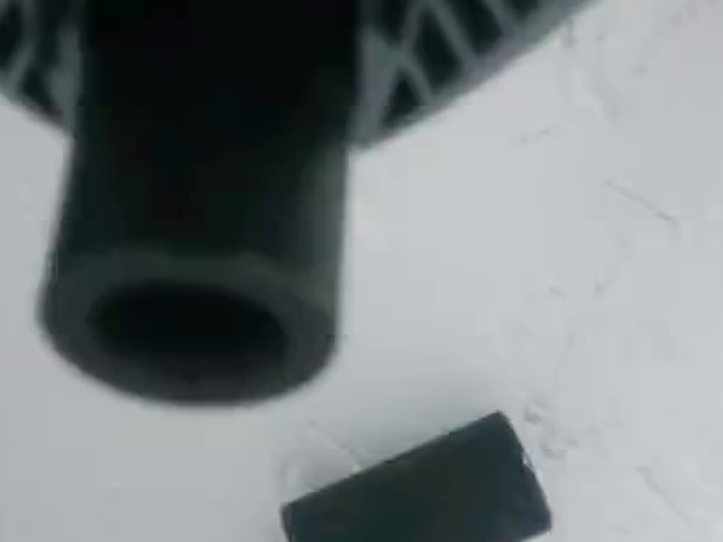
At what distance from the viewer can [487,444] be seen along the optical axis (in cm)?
22.2

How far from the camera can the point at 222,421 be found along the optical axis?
24.1 cm

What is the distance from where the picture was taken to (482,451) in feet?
0.727

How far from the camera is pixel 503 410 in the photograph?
0.227 meters

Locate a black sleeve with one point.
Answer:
[201,190]
